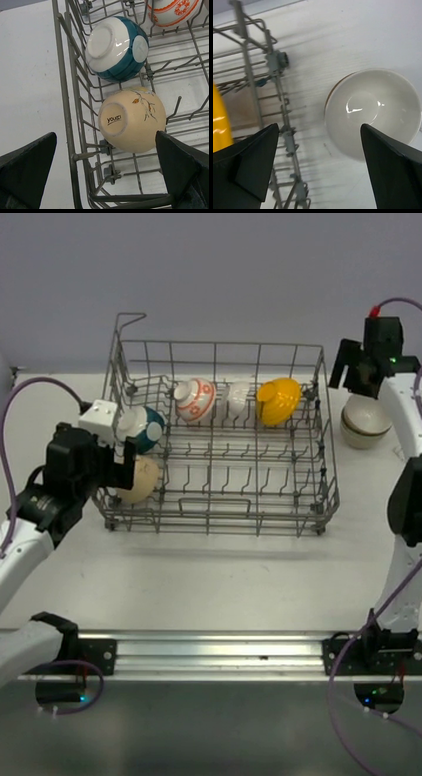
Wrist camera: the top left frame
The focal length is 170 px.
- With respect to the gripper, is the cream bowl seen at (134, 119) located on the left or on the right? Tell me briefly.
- right
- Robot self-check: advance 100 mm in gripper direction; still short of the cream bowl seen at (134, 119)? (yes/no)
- No
